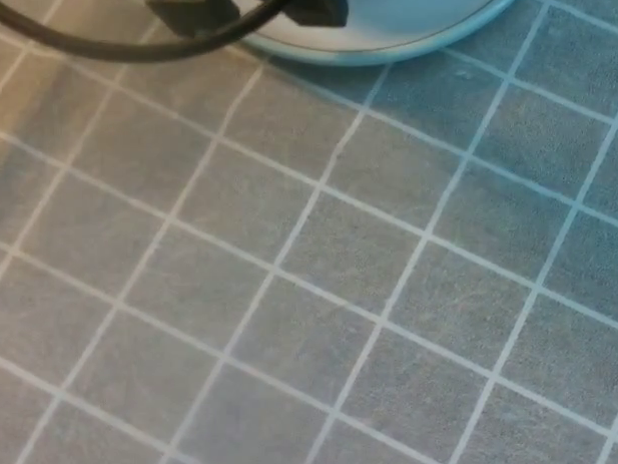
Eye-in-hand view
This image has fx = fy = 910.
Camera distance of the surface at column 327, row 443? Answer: 34.1 centimetres.
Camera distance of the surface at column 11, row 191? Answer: 39.3 centimetres.
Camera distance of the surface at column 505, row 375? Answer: 33.7 centimetres.
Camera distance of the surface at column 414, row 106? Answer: 37.5 centimetres.
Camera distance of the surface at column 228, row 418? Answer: 35.1 centimetres.
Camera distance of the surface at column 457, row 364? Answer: 34.1 centimetres.
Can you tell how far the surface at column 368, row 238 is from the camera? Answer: 36.2 centimetres.
